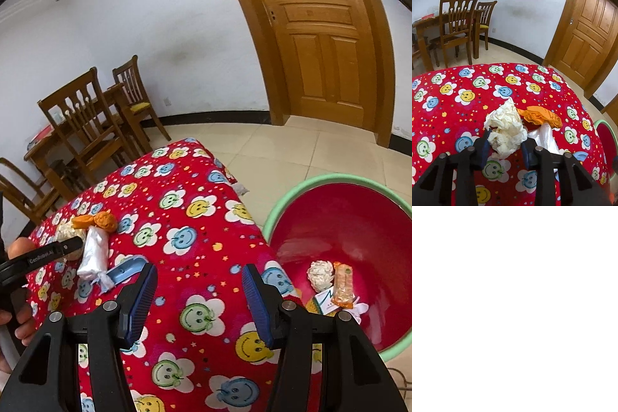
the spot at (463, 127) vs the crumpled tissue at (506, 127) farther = The spot at (463, 127)
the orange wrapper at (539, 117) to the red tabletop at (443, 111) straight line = 14.9 centimeters
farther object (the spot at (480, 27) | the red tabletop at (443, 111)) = The spot at (480, 27)
